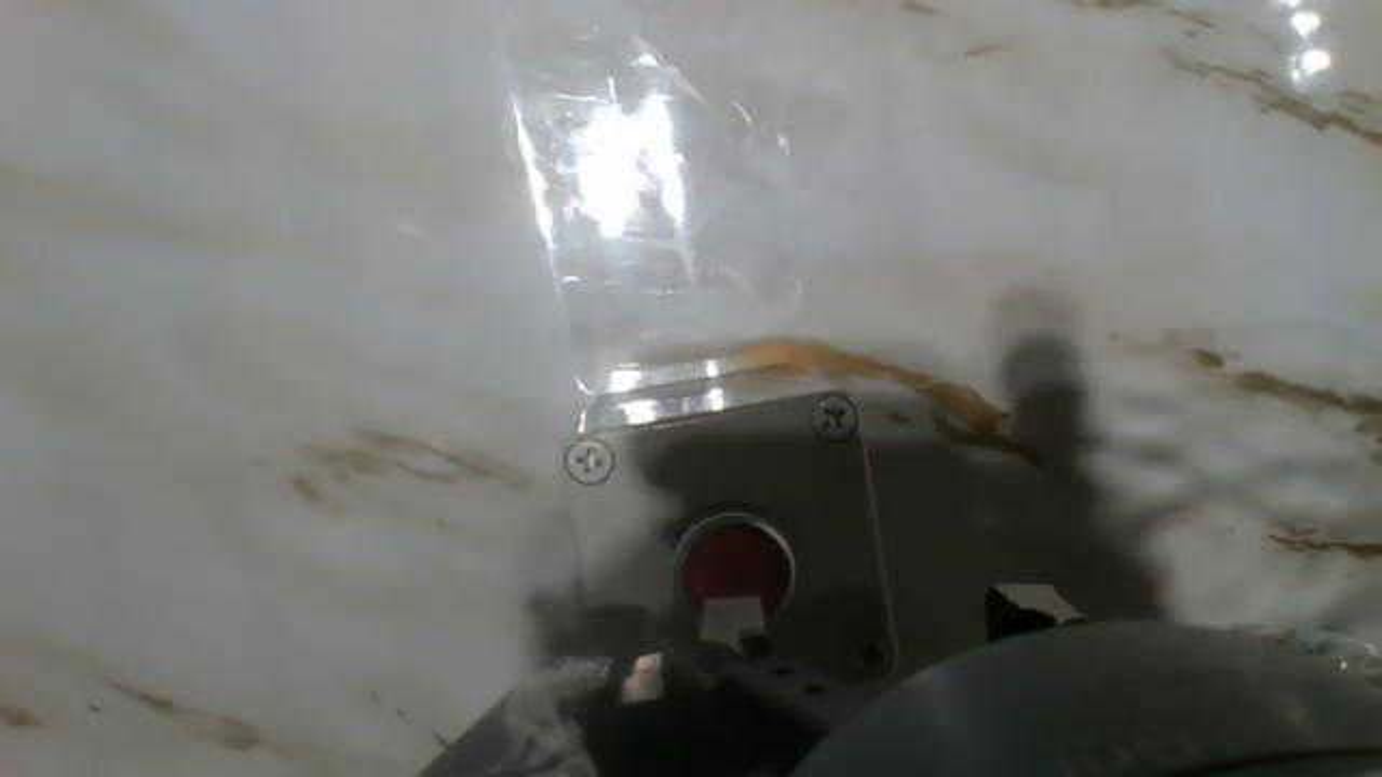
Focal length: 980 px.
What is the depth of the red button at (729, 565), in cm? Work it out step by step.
Real size: about 2.6 cm
Edge pixels: (683, 560), (791, 573)
Size in the image = sqrt((791 - 683)^2 + (573 - 560)^2) = 109 px
Distance = focal length * real size / size in the image = 980 * 2.6 / 109 = 23.4 cm
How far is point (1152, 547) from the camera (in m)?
0.330
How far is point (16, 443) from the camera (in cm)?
30.7
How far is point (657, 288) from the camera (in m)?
0.312
